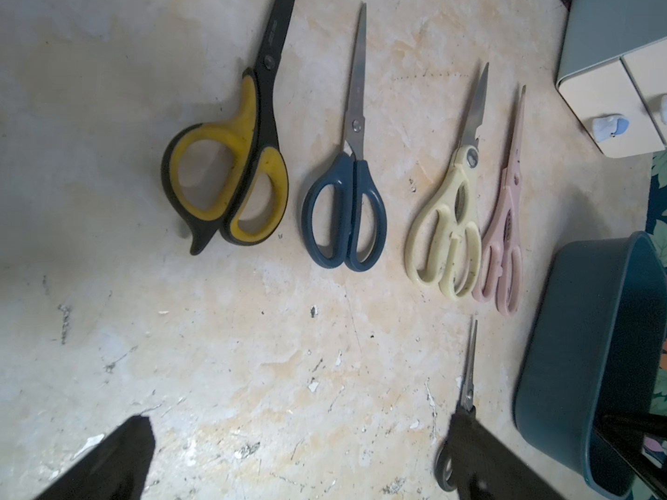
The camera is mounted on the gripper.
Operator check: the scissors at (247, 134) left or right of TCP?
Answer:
From what I can see, left.
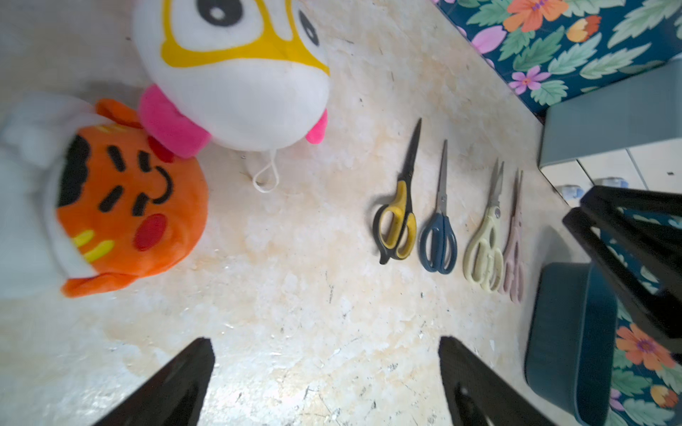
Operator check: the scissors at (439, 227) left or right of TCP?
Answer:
From what I can see, right.
